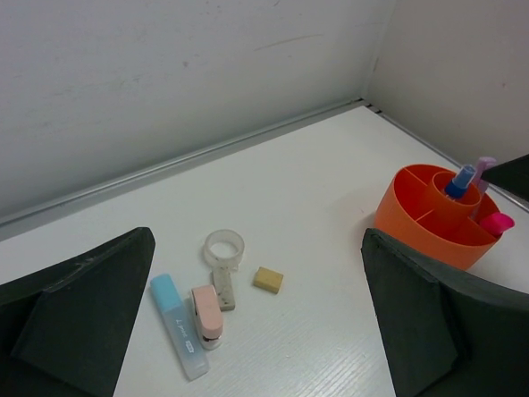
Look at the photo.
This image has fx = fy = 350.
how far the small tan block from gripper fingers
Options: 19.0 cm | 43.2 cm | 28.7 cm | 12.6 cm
28.7 cm
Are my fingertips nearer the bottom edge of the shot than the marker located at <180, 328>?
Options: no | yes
no
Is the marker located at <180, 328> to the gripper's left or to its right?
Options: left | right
left
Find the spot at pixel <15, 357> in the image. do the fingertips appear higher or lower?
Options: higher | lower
higher
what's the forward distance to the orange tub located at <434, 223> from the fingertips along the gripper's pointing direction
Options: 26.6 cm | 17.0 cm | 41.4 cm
17.0 cm
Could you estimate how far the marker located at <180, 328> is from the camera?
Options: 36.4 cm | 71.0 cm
36.4 cm
